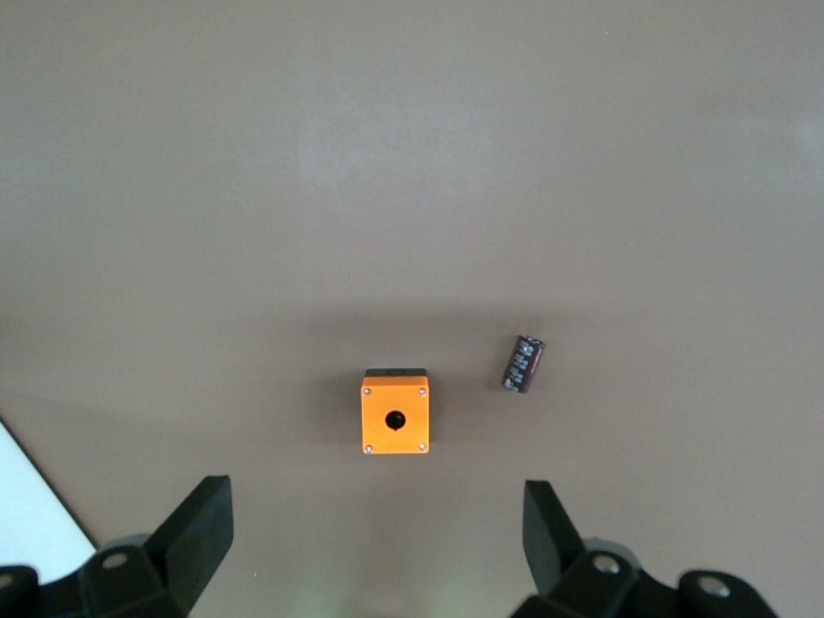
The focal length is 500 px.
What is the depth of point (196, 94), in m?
0.523
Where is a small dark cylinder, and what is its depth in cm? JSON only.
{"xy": [523, 365], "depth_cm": 56.6}
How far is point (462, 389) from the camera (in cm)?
59.2
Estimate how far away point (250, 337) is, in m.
0.575
